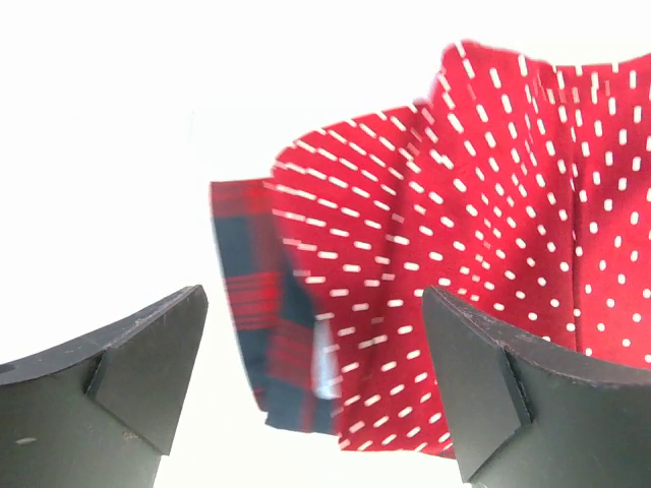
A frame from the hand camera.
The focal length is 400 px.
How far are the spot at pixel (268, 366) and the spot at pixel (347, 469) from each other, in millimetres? 105 millimetres
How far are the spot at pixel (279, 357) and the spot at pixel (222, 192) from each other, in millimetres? 125 millimetres
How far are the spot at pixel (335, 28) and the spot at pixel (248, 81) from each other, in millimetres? 79 millimetres
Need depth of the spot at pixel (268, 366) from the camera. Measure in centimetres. 27.4 centimetres
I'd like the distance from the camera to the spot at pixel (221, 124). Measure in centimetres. 31.8 centimetres
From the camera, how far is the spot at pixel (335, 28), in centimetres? 28.4 centimetres
